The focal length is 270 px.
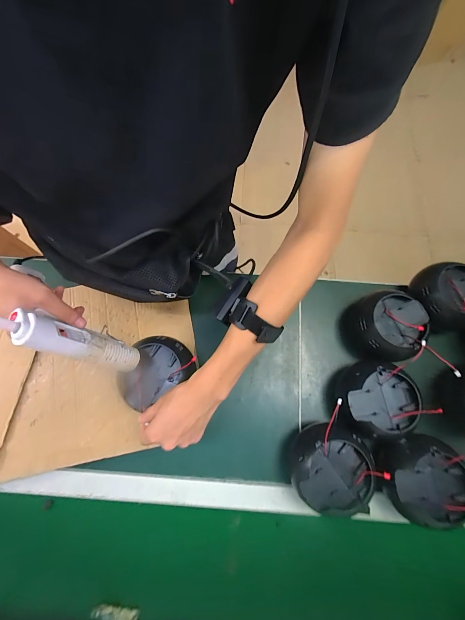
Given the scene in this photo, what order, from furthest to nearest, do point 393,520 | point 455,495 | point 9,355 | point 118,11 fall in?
point 9,355 > point 393,520 > point 455,495 > point 118,11

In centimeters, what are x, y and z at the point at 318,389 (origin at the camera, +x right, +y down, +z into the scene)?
(16.6, 15.3, 52.9)

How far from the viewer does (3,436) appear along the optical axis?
491mm

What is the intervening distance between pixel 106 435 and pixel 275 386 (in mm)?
322

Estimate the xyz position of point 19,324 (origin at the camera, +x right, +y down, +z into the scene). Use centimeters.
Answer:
(-23.0, 1.6, 29.7)

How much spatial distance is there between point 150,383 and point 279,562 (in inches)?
14.57

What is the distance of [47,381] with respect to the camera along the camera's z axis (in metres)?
0.523

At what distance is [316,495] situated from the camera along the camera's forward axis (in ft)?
1.359

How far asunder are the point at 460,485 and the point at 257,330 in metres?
0.402

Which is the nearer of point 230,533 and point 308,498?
point 308,498

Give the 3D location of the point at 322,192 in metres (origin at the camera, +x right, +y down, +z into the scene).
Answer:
(0.084, -0.111, 0.258)

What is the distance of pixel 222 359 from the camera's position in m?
0.345

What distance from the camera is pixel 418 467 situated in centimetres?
42.7

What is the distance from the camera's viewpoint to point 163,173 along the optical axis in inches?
9.81

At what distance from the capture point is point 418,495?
1.370ft

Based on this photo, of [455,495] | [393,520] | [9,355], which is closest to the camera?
[455,495]

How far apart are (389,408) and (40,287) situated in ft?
1.775

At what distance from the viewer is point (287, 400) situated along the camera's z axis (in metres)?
0.523

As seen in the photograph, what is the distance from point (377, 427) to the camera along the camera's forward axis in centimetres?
43.5

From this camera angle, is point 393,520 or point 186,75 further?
point 393,520

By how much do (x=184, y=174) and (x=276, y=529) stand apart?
1.845 feet

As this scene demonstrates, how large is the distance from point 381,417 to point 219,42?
1.648 feet

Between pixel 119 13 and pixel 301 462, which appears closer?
pixel 119 13
